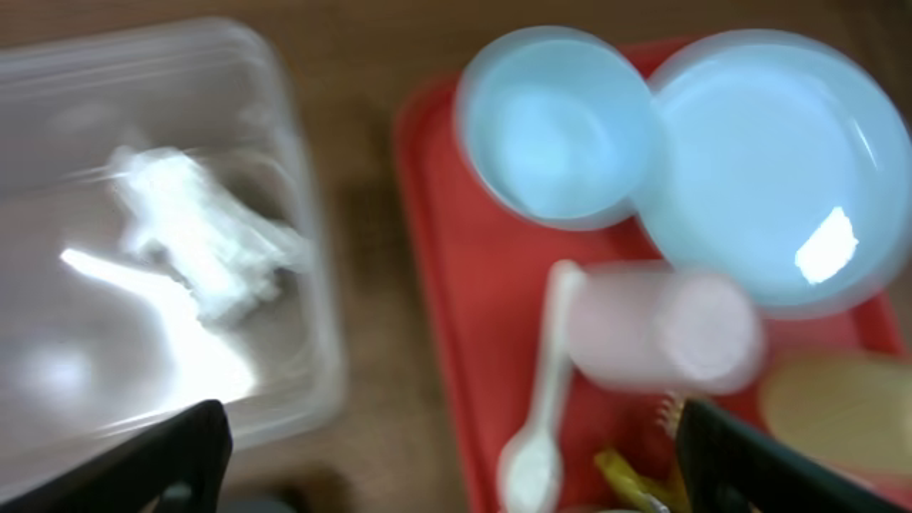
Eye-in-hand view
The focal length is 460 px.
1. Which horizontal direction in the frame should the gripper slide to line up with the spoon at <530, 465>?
right
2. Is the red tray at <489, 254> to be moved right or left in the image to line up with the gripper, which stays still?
left
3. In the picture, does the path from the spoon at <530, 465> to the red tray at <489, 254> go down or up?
up
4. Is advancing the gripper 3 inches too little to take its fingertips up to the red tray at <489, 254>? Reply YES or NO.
YES
